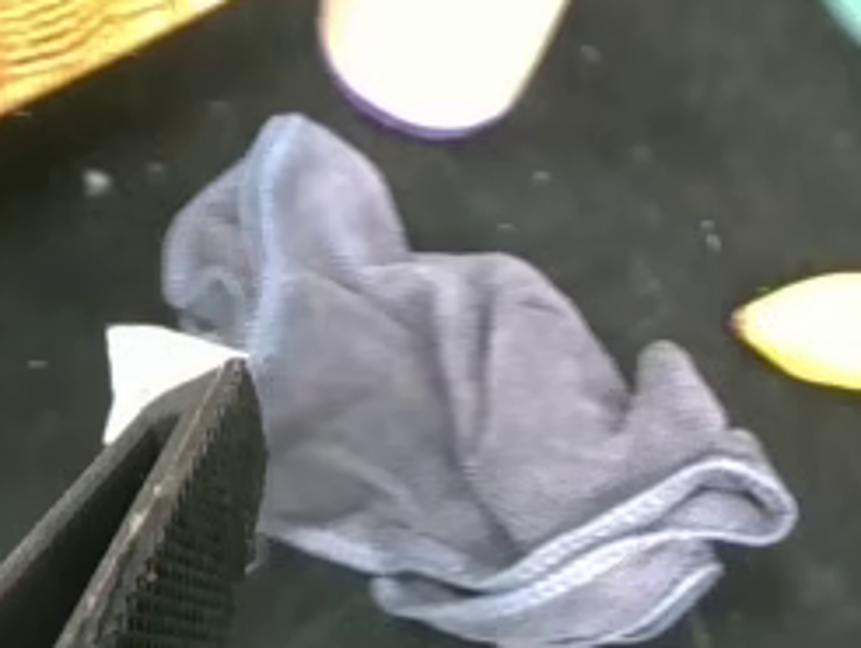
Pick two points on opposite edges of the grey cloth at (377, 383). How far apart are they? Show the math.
Physical span ≈ 15.7 cm
Edge pixels: (164, 251), (706, 587)
Apparent span = √((706 − 164)² + (587 − 251)²) = 638 px
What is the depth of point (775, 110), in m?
0.381
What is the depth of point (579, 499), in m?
0.249
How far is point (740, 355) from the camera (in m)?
0.342
